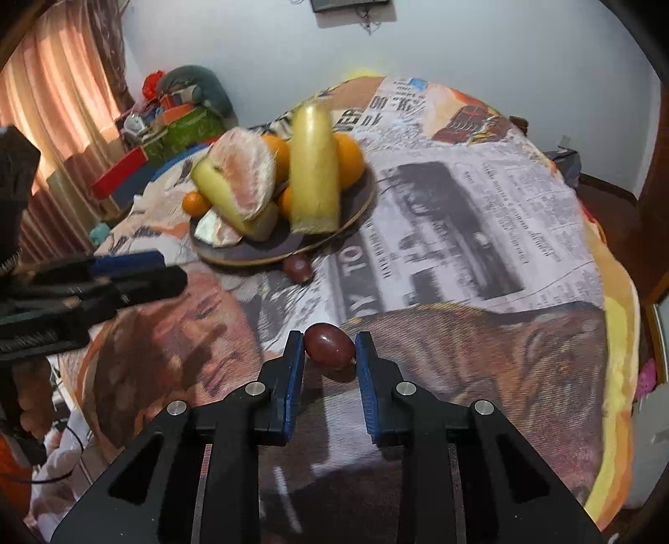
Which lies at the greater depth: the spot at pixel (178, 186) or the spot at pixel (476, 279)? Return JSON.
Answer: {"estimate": "spot at pixel (178, 186)"}
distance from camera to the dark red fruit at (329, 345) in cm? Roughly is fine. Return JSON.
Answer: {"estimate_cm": 11}
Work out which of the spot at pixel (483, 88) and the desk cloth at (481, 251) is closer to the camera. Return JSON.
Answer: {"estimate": "desk cloth at (481, 251)"}
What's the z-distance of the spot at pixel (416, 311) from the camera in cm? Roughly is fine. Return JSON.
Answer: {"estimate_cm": 14}
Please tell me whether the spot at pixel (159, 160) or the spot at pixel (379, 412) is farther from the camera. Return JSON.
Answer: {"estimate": "spot at pixel (159, 160)"}
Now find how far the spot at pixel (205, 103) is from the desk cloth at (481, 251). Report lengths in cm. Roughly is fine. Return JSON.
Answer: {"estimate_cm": 180}
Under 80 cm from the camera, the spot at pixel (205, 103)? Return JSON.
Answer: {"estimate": false}
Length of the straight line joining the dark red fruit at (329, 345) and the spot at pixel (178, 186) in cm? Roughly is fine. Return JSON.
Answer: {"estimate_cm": 36}
